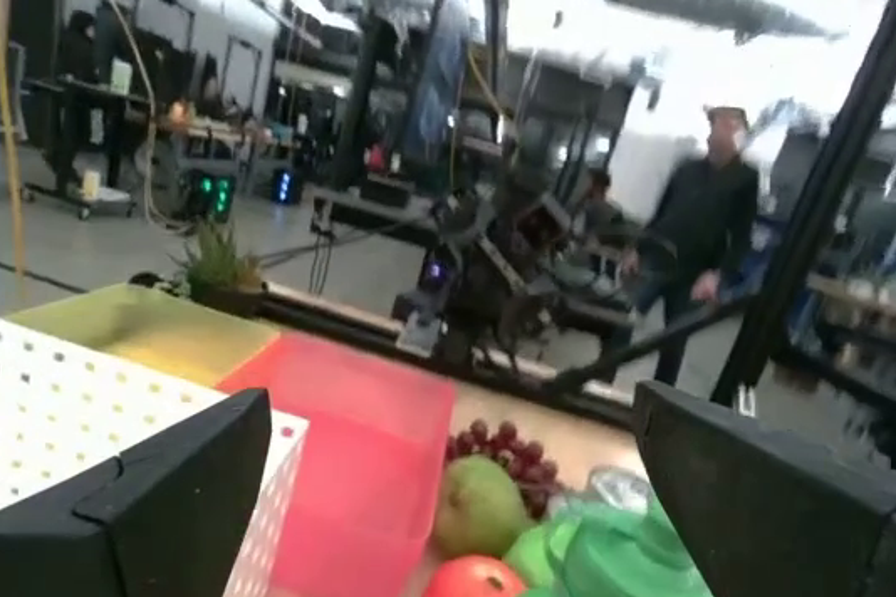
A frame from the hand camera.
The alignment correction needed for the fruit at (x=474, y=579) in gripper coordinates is 3.1 cm right and 18.7 cm down.
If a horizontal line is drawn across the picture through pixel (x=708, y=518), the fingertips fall above it.
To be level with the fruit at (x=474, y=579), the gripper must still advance 13.3 cm.
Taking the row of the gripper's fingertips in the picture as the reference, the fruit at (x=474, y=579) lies below it.
